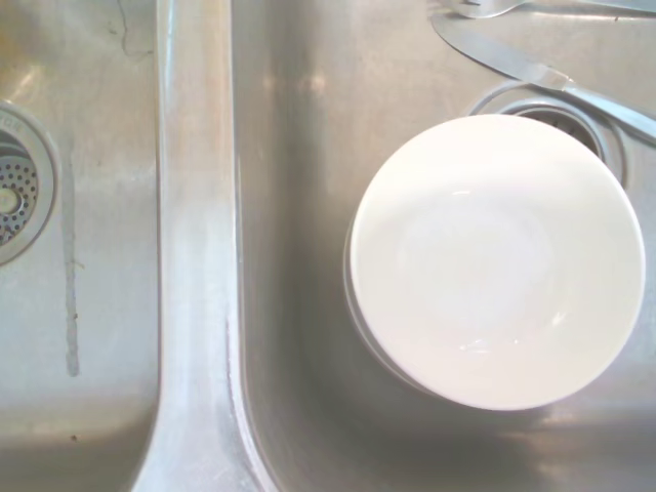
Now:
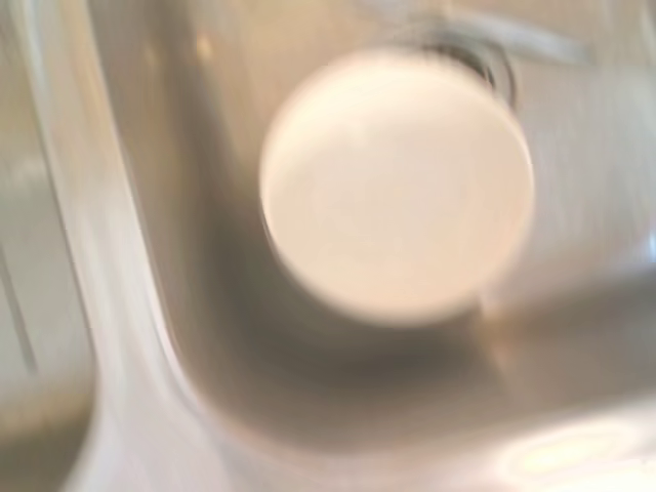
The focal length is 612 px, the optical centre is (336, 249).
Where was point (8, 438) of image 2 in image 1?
[31, 442]
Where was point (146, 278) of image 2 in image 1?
[229, 314]
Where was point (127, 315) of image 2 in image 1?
[201, 348]
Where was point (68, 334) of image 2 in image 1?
[117, 349]
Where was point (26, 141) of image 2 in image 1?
[125, 151]
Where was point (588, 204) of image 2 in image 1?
out of view
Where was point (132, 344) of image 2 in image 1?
[199, 381]
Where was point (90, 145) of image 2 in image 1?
[206, 167]
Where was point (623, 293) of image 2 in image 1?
out of view
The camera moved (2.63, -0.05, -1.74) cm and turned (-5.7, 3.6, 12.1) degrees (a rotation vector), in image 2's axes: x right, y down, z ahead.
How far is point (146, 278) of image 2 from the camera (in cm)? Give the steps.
Same point in image 1: (229, 314)
Lens distortion: small
Without the rotation = (229, 314) rotated by (5.7, -3.6, -12.1) degrees = (200, 279)
Shift in x = 200 - 146 = 54 px
Pixels from centre = 200 - 336 = -136 px
Depth = (focal length * move right - pixels from centre * move ahead) / shift = (612 * 2.63 - (-136) * (-1.74)) / 54 = (1609.56 - 236.64) / 54 = 1372.92 / 54 = 25.4 cm
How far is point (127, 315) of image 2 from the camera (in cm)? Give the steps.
Same point in image 1: (201, 348)
Lens distortion: small
Without the rotation = (201, 348) rotated by (5.7, -3.6, -12.1) degrees = (180, 318)
Shift in x = 180 - 127 = 53 px
Pixels from centre = 180 - 336 = -156 px
Depth = (focal length * move right - pixels from centre * move ahead) / shift = (612 * 2.63 - (-156) * (-1.74)) / 53 = (1609.56 - 271.44) / 53 = 1338.12 / 53 = 25.2 cm
